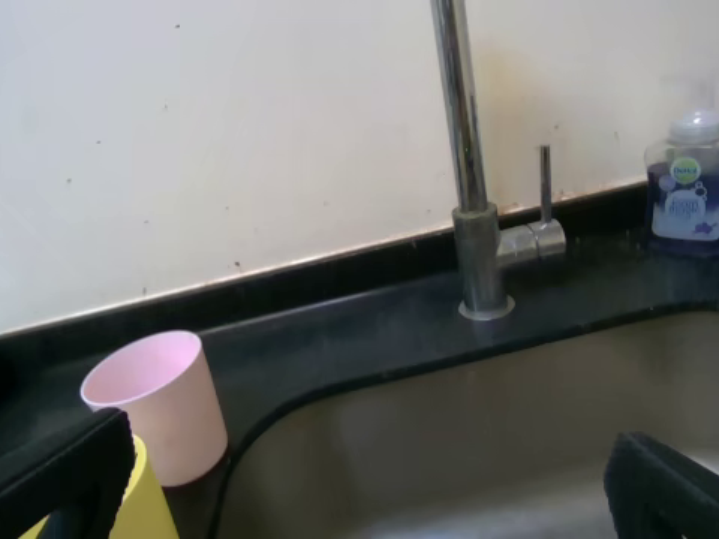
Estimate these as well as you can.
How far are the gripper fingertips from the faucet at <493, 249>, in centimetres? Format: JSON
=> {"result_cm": 29.6}
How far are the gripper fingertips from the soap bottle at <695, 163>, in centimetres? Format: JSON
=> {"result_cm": 40.6}
